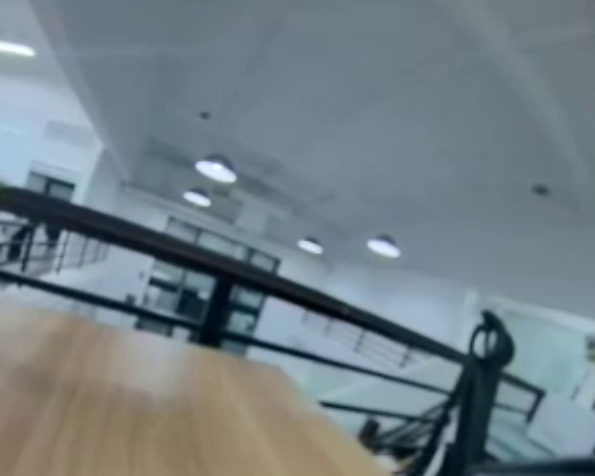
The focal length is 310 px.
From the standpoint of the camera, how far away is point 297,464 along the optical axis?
343 mm

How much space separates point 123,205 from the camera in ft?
20.411

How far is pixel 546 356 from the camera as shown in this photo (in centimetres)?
384.7

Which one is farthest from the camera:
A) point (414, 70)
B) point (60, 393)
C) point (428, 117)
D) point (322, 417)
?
point (428, 117)

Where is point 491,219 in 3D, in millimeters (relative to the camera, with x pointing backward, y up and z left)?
(-4696, 453, -3124)

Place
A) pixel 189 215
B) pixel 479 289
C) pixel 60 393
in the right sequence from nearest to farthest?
pixel 60 393
pixel 479 289
pixel 189 215

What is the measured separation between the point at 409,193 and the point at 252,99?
2830mm

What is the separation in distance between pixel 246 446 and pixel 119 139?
200.62 inches

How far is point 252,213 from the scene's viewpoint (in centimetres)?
693.8

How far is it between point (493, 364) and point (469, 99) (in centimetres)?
328.7

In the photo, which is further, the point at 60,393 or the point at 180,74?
the point at 180,74

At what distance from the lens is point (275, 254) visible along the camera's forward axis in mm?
7451

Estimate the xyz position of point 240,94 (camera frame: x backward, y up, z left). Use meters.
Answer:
(-4.235, 1.958, 0.748)

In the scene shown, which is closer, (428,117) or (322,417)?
(322,417)

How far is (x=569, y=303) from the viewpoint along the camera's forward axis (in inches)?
143.55

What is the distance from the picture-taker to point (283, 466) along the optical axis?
326 mm

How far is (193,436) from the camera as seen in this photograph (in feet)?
1.084

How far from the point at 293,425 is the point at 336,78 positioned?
384.8cm

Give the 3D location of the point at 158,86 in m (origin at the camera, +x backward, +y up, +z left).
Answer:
(-4.268, 2.240, 1.912)

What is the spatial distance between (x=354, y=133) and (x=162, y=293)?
4850 millimetres

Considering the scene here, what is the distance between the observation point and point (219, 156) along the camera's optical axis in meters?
4.141

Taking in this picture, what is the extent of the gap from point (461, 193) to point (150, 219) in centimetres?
597.8

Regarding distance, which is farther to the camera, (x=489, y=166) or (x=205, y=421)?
(x=489, y=166)
